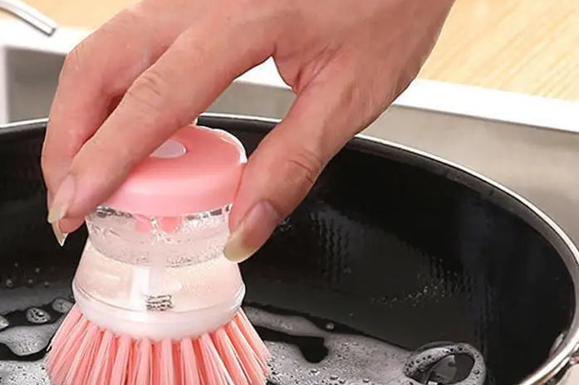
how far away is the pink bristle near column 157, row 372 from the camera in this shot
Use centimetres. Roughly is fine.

About 76cm.

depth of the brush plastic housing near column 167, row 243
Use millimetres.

Close to 731mm.

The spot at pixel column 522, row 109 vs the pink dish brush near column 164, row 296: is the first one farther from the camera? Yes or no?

Yes

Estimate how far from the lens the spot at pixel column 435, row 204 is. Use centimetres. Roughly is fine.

Depth: 83cm.

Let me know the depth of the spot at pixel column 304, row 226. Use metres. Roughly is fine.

0.87m from the camera.

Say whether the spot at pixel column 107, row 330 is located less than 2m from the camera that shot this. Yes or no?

Yes

